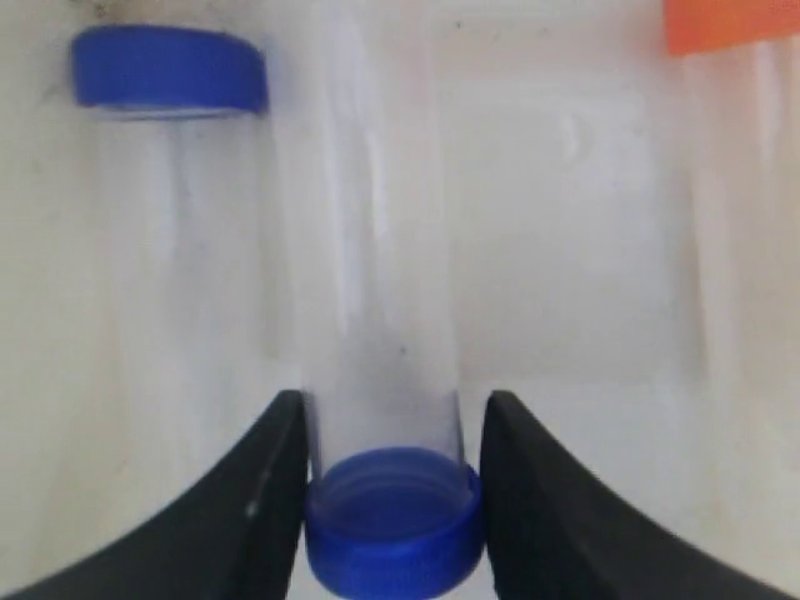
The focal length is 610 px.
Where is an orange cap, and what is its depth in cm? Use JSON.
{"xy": [701, 25], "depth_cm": 10.9}
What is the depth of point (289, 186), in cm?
13.4
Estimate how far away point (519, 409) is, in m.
0.109
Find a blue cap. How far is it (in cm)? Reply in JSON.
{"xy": [143, 69], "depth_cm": 10.5}
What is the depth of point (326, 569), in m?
0.097
